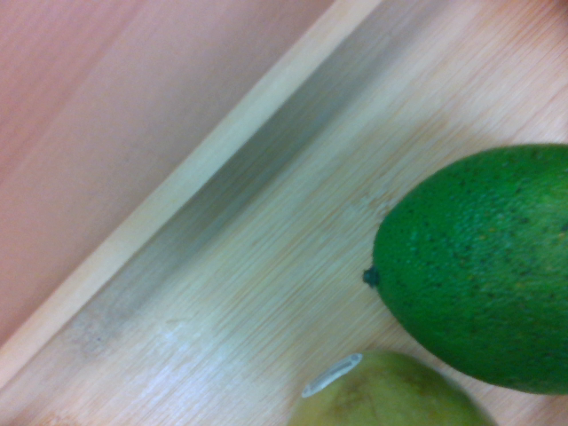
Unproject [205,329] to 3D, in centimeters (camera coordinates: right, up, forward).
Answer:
(-2.4, -3.7, 16.2)

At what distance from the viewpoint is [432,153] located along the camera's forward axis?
15.5 centimetres

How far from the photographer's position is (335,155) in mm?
155

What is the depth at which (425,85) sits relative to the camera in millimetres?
152

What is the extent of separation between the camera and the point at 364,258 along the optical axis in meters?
0.159

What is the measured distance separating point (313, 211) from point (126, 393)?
0.079 metres

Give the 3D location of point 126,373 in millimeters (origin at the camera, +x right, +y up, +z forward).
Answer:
(-48, -50, 164)

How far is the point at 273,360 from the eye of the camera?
0.164 meters

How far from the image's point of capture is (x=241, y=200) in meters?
0.156

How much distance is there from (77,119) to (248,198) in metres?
0.054

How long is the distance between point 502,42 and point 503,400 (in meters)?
0.105

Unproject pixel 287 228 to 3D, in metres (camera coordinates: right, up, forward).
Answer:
(0.001, -0.006, 0.158)

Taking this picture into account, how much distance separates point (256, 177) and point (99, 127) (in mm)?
48

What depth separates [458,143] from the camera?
0.155m

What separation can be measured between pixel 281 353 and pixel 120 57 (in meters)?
0.099

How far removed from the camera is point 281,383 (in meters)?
0.165

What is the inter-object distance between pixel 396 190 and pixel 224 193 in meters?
0.050

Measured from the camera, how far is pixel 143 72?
15.5 cm
